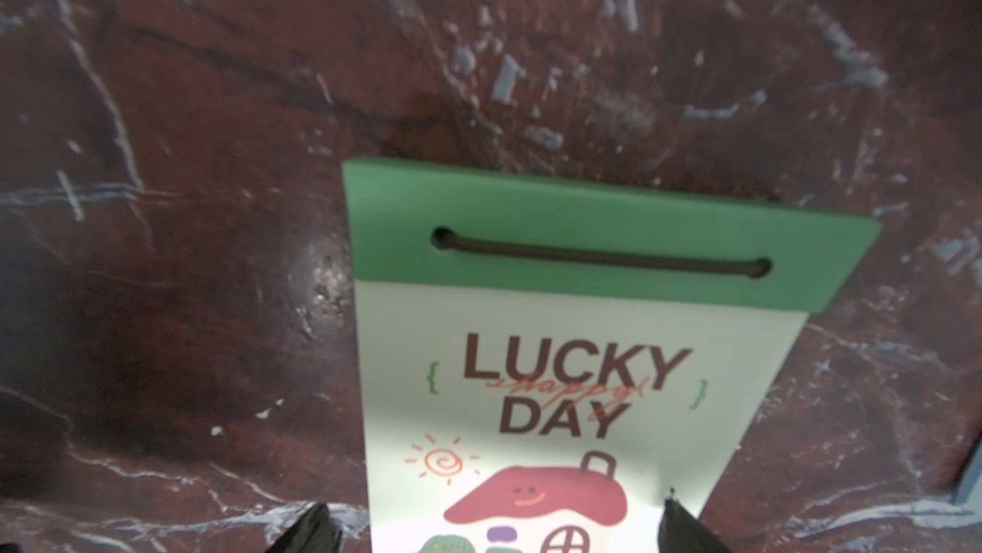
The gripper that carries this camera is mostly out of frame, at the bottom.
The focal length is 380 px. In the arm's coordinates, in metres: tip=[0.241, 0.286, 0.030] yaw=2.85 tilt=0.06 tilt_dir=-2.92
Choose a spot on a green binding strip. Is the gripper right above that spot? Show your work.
Green binding strip: at (408, 198)
Where the gripper would land: (495, 502)
Offset right in the picture ≈ -0.015 m
Offset up in the picture ≈ 0.075 m
Picture right, in the arm's axes = (cos(yaw), sin(yaw)) = (cos(2.85), sin(2.85)) = (-0.958, 0.287)
Picture up, in the arm's axes = (-sin(yaw), cos(yaw)) = (-0.287, -0.958)
Move = offset right · picture right + offset up · picture up = -0.015 · (-0.958, 0.287) + 0.075 · (-0.287, -0.958) = (-0.007, -0.076) m
New position = tip + move = (0.241, 0.286) + (-0.007, -0.076) = (0.234, 0.210) m
Distance to move = √((-0.007)² + (-0.076)²) = 0.076 m
Lined up (within 0.02 m)? 0.076 ≥ 0.02, so no
